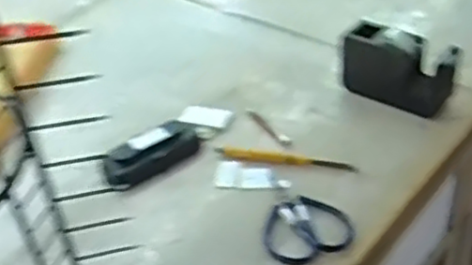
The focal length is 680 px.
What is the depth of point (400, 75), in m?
0.750
